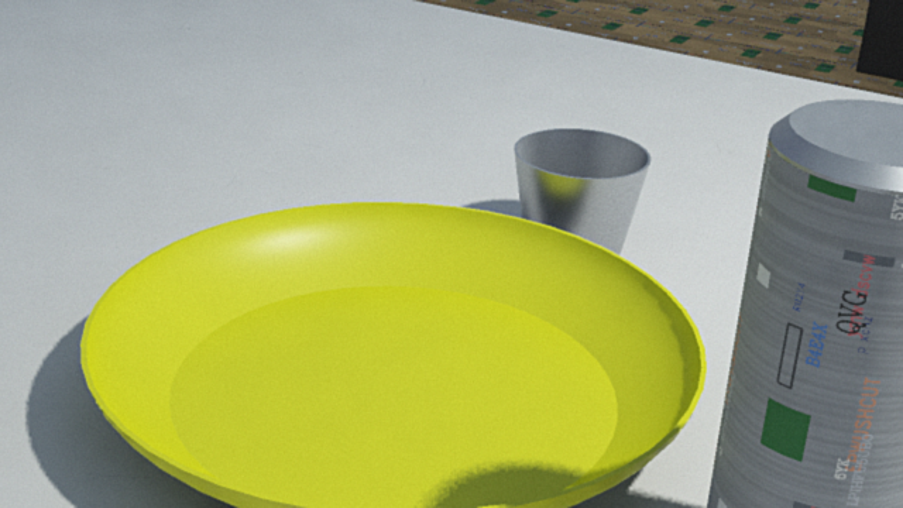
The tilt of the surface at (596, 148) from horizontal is 80 deg.
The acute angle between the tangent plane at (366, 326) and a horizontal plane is 0 deg.
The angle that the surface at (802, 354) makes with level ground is 90 deg.
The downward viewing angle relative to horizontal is 26 deg.
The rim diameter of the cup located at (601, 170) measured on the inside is 5.3cm.
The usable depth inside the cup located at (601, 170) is 4.0cm.
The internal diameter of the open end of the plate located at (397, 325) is 19.7cm.
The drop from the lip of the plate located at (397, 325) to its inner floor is 2.4cm.
